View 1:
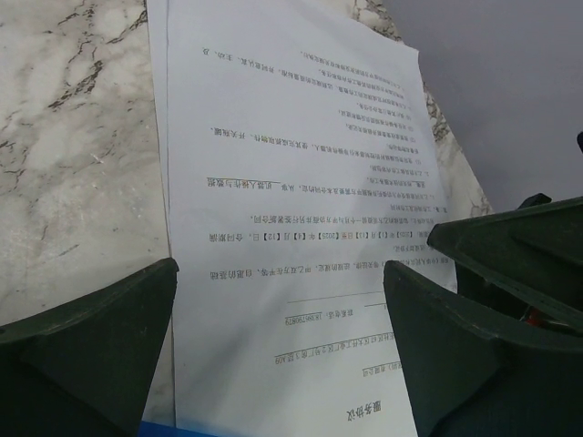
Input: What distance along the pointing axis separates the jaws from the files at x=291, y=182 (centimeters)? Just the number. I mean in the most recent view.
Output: 7.0
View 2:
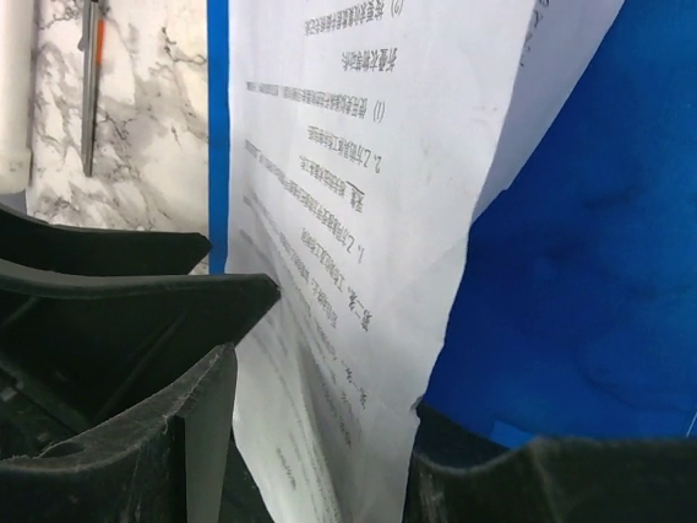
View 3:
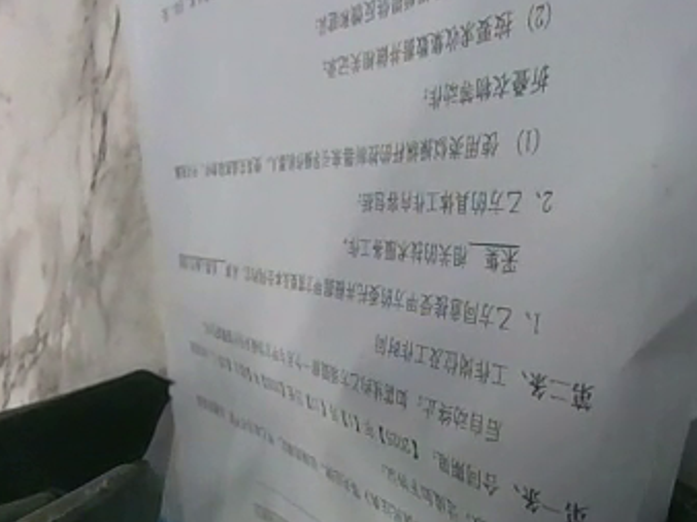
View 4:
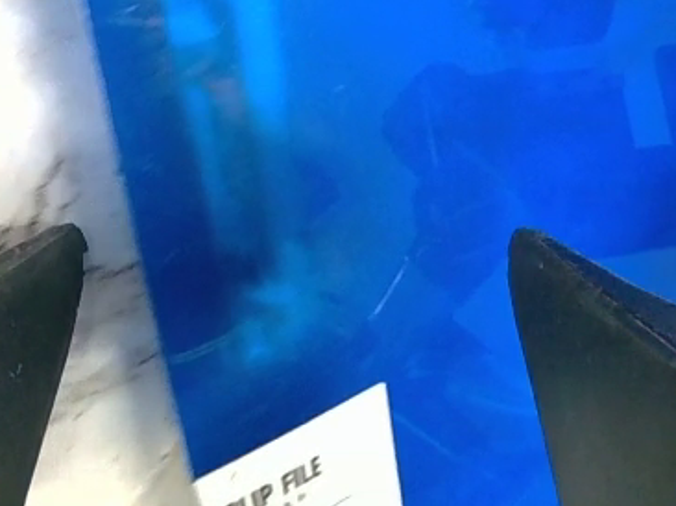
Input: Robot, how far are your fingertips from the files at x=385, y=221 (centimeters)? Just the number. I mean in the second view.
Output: 6.1
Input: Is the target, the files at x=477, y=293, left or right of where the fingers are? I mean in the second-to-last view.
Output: right
